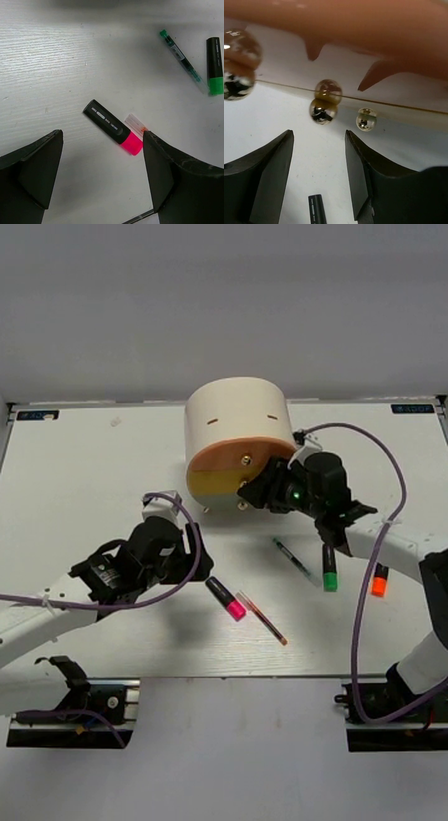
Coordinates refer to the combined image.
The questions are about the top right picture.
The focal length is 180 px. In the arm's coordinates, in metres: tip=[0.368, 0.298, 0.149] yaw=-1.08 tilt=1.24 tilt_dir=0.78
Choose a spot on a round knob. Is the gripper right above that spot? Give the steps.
Round knob: at (323, 112)
Where the gripper would land: (384, 145)
Offset right in the picture ≈ 0.013 m (measured parallel to the ground, though from here the point appears left of the landing spot)
Offset up in the picture ≈ 0.016 m
Picture right, in the arm's axes = (cos(yaw), sin(yaw)) = (cos(-1.08), sin(-1.08)) = (0.471, -0.882)
Picture up, in the arm's axes = (-sin(yaw), cos(yaw)) = (0.882, 0.471)
Move = offset right × picture right + offset up × picture up = 0.013 × (0.471, -0.882) + 0.016 × (0.882, 0.471) = (0.020, -0.004) m
New position = tip + move = (0.368, 0.298) + (0.020, -0.004) = (0.388, 0.294) m
Distance to move = √(0.020² + (-0.004)²) = 0.02040 m
Lined up (within 0.02 m)? 0.02040 ≥ 0.02, so no
